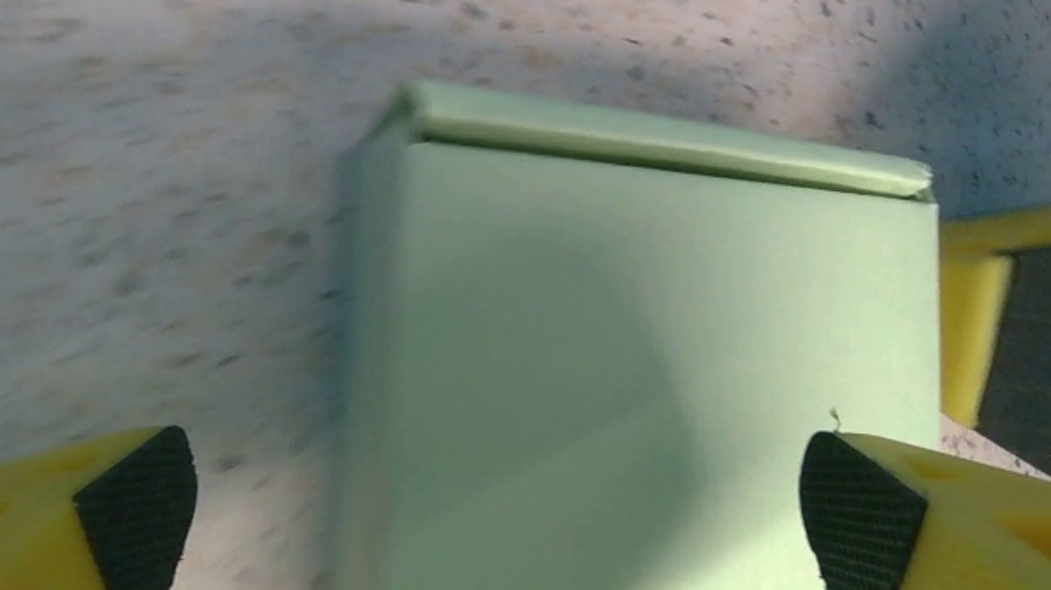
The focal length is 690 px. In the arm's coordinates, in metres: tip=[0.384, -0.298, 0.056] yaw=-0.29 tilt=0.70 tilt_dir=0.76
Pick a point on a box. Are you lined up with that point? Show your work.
Box: at (630, 374)
Going straight down, the gripper lands at: (492, 463)
Offset right in the image ≈ 0.023 m
Offset up in the image ≈ 0.011 m
Image right, in the arm's axes = (cos(yaw), sin(yaw)) = (cos(-0.29), sin(-0.29)) = (0.958, -0.286)
Image up, in the arm's axes = (-sin(yaw), cos(yaw)) = (0.286, 0.958)
Move = offset right * image right + offset up * image up = 0.023 * (0.958, -0.286) + 0.011 * (0.286, 0.958) = (0.025, 0.004) m
Goal = tip + move = (0.384, -0.298) + (0.025, 0.004) = (0.409, -0.294) m
Length of the move = sqrt(0.025^2 + 0.004^2) = 0.025 m
Lined up (within 0.02 m)? 0.025 >= 0.02, so no
